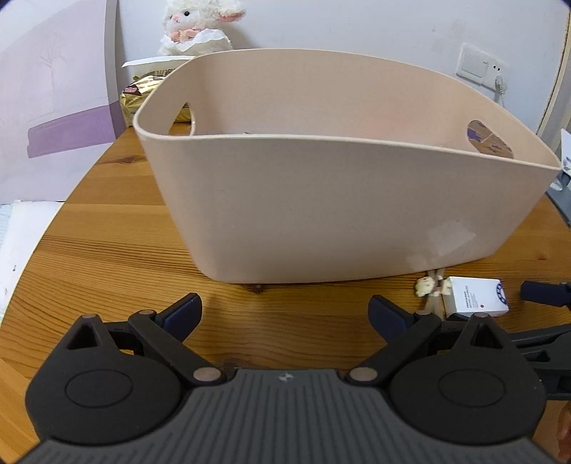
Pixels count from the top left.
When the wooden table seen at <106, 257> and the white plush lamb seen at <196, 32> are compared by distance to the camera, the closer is the wooden table.
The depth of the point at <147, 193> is 24.6 cm.
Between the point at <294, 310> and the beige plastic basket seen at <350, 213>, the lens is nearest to the beige plastic basket seen at <350, 213>.
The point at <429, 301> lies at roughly 16.5 cm from the camera.
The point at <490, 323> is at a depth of 7.4 cm.
